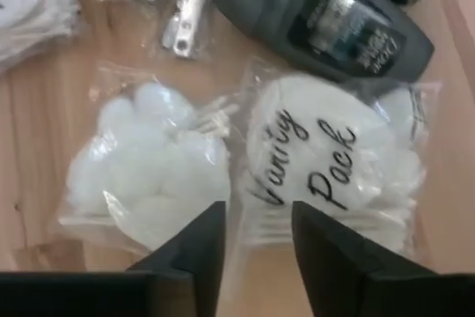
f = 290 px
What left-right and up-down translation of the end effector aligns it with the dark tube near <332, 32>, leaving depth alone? Right 32 mm; up 66 mm.
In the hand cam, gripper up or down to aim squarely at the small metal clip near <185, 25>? Up.
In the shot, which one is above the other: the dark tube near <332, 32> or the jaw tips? The dark tube near <332, 32>.
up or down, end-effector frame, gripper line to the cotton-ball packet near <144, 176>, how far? Up 7 mm.
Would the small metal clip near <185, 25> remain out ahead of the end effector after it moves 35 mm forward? Yes.
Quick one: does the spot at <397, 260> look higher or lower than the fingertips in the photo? Lower.
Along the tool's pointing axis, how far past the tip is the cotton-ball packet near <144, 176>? 16 mm.
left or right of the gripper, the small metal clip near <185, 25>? Left.
